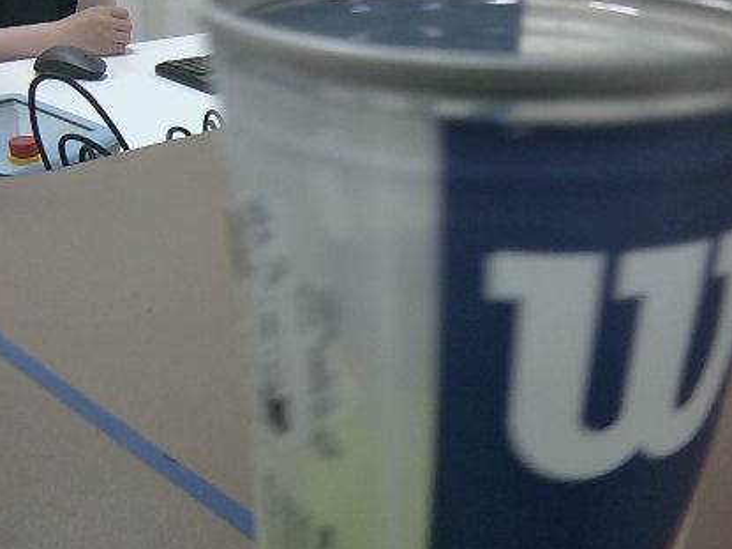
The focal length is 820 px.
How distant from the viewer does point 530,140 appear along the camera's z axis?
0.359ft

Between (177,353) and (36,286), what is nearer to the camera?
(177,353)

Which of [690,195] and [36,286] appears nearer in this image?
[690,195]

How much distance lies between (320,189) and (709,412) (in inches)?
3.07

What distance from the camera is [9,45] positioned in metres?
1.25

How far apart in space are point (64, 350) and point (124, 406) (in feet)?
0.19

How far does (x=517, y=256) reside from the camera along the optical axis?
115 millimetres

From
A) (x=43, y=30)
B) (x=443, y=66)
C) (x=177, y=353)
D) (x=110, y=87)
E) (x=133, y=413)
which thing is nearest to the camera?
(x=443, y=66)

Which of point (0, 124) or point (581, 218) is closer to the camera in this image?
point (581, 218)

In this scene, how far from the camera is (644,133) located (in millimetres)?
121

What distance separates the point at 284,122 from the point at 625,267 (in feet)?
0.18

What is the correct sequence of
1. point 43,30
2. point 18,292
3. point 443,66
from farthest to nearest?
point 43,30, point 18,292, point 443,66

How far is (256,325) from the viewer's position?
5.33 inches

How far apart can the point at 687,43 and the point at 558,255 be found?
0.09 m

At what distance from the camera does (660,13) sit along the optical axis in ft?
0.61

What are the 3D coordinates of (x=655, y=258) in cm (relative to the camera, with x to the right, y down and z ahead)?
(4.4, -0.2, 12.6)

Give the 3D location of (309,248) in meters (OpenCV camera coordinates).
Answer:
(-0.009, -0.004, 0.124)

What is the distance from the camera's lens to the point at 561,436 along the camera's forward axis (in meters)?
0.12

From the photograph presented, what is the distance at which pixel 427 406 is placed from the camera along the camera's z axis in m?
0.12

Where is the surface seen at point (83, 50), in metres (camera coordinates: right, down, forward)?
(-0.452, -0.359, 1.291)

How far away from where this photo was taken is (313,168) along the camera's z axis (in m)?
0.12

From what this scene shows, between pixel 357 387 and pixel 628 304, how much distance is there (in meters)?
0.04

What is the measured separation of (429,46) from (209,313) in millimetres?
286
